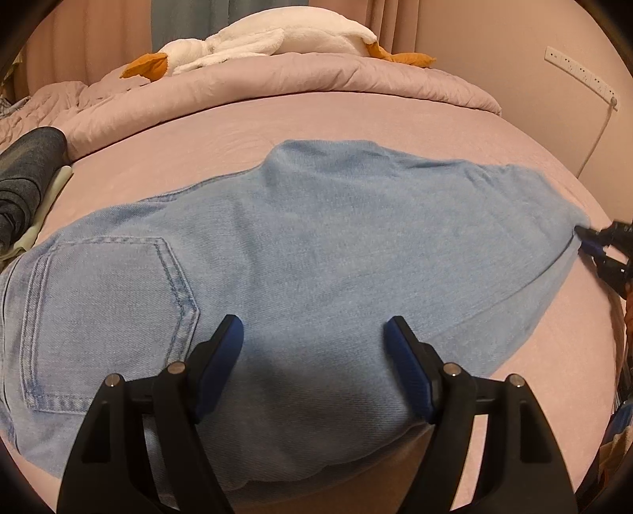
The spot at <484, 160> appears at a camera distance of 10.6 in.
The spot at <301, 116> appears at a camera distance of 11.7 in.
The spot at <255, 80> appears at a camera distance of 12.7 in.
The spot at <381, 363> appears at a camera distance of 3.9 in.
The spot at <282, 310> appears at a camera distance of 4.4 in.
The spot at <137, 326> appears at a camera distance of 3.6 in.
